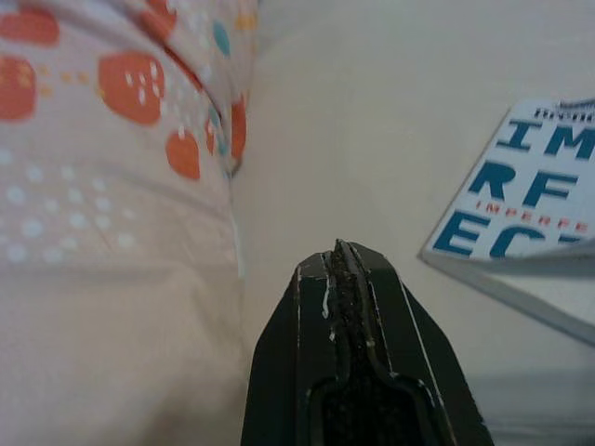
Given 360 mm, is point column 497, row 158 nearer the camera than that?
Yes.

Estimate depth: point column 333, row 207.
206 mm.

Give me the range from the camera to point column 495, row 270.
173 mm.

camera distance: point column 220, row 167 less than point column 112, row 129?
No.

Range to point column 477, row 106?
243 mm.

